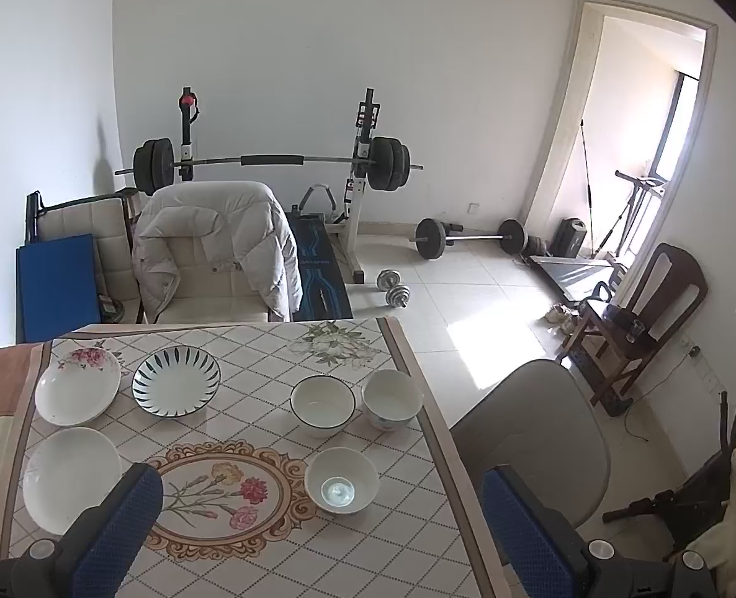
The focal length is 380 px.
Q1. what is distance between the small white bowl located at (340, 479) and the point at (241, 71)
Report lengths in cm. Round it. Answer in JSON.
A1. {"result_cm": 218}

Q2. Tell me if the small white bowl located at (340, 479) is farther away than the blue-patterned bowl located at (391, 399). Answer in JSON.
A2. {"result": false}

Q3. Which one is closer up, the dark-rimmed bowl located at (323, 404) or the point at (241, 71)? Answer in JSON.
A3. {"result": "dark-rimmed bowl located at (323, 404)"}

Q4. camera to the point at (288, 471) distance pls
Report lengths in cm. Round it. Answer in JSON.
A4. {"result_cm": 57}

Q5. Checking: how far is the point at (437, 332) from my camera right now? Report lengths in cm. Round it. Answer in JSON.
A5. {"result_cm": 202}

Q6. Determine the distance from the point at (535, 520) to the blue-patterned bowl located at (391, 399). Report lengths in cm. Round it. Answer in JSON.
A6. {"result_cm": 64}

